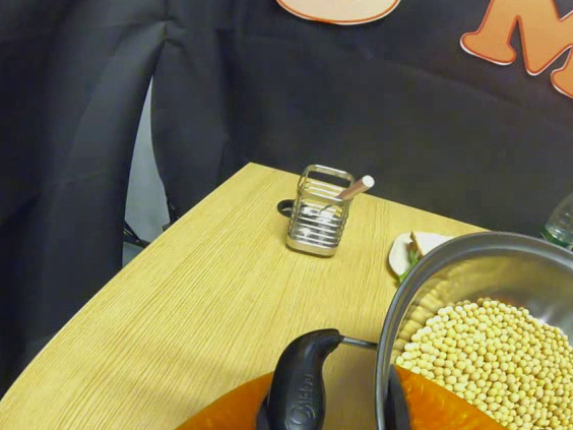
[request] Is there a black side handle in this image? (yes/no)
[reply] yes
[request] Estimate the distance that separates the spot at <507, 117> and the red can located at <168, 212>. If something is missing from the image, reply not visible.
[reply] not visible
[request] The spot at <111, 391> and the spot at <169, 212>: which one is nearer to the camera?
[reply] the spot at <111, 391>
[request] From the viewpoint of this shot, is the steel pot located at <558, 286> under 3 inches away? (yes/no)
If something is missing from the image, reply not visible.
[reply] no
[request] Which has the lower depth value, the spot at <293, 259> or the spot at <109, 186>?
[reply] the spot at <293, 259>
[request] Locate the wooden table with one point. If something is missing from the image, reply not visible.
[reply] <174, 325>
